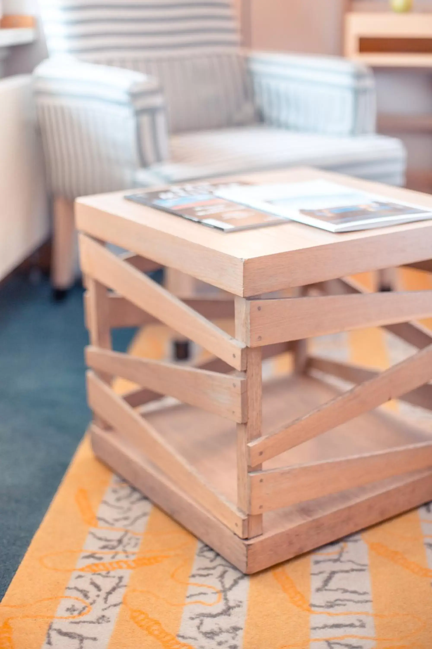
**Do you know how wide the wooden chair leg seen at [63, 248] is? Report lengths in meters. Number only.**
0.05

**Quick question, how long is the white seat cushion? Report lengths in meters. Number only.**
0.51

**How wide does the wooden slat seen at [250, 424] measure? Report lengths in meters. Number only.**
0.03

